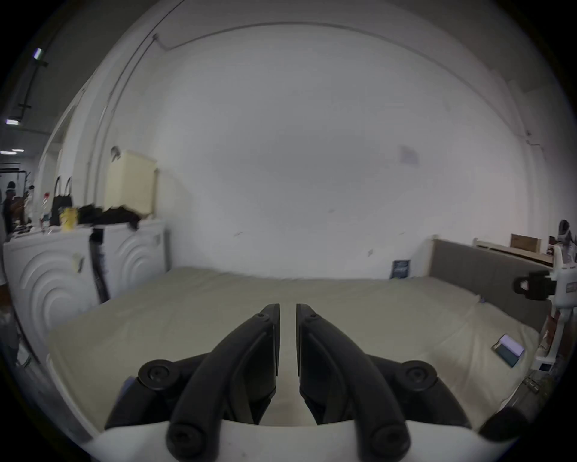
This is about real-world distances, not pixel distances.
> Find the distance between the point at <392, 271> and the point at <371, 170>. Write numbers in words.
Eighty centimetres
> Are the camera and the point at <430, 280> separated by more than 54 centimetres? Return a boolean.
True
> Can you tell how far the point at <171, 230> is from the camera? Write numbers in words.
One hundred twenty-one centimetres
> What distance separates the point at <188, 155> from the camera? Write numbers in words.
One hundred fifteen centimetres
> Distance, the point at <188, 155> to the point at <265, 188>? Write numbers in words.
Seventy-three centimetres
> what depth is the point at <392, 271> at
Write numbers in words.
One hundred eighteen centimetres
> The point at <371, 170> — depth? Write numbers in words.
One hundred twelve centimetres
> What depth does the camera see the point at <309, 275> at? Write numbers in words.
One hundred twenty centimetres
